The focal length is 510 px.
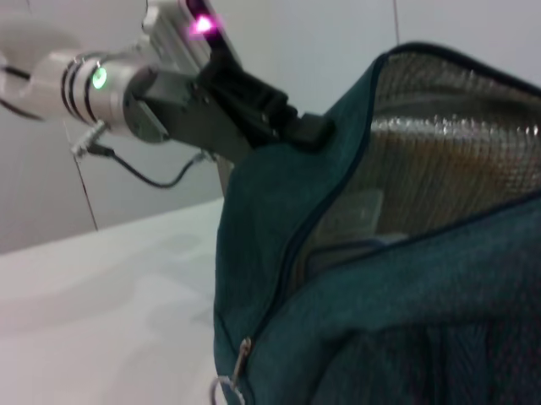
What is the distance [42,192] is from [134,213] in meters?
0.23

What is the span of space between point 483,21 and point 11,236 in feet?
3.95

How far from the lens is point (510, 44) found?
0.50m

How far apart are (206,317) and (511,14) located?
16.13 inches

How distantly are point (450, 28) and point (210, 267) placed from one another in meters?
0.38

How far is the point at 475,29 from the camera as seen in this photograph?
1.753ft

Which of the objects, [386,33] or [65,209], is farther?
[65,209]

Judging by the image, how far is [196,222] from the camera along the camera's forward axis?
725mm

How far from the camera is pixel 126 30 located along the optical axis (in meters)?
1.23

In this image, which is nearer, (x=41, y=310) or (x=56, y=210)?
(x=41, y=310)

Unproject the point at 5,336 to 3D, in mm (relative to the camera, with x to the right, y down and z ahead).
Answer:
(-258, 126, 493)

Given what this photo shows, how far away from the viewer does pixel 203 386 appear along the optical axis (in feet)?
1.30

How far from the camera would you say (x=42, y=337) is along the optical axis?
1.589 feet

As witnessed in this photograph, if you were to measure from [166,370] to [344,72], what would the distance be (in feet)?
1.68

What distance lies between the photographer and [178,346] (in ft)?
1.47

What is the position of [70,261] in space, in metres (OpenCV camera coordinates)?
(-0.254, 0.072, 0.639)

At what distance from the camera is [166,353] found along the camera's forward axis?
44.0cm

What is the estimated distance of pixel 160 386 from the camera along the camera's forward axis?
1.316ft

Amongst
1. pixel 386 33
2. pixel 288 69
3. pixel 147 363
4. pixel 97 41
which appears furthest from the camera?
pixel 97 41

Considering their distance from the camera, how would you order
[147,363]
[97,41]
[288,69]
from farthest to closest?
[97,41], [288,69], [147,363]

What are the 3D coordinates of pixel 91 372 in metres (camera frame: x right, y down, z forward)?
(-0.152, 0.139, 0.426)

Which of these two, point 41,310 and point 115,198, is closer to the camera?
point 41,310

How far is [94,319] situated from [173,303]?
7.7cm
